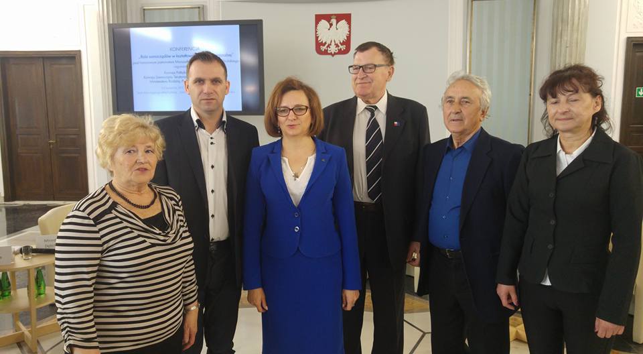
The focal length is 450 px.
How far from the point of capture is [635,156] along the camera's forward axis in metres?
1.64

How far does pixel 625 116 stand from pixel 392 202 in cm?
605

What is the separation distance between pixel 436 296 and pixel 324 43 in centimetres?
483

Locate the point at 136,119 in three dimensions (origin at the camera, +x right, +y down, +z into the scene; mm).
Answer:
(-687, -215, 1654)

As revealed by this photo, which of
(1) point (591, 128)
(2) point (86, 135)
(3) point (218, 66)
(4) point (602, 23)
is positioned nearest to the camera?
(1) point (591, 128)

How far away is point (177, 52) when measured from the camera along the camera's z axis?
246 inches

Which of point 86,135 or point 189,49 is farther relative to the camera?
point 86,135

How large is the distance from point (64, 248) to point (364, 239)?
4.76 ft

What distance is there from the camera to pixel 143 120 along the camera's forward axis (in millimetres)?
1683

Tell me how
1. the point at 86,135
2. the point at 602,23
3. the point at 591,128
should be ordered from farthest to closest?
the point at 86,135, the point at 602,23, the point at 591,128

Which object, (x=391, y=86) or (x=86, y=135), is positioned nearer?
(x=391, y=86)

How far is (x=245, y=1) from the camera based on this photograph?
20.7ft

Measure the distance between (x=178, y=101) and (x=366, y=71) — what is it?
4.55 meters

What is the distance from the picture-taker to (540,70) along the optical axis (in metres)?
5.97

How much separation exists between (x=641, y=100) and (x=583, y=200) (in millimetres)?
6344

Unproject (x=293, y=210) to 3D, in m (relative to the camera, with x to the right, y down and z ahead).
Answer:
(-0.12, 0.14, 1.92)

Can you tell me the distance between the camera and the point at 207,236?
205 centimetres

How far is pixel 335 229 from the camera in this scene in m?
2.03

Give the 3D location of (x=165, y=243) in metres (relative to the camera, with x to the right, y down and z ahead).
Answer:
(-0.56, 0.24, 1.59)

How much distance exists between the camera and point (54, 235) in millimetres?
3404

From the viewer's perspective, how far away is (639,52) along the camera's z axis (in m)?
6.36

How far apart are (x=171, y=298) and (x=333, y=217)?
0.76 m

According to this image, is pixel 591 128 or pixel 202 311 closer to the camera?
pixel 591 128
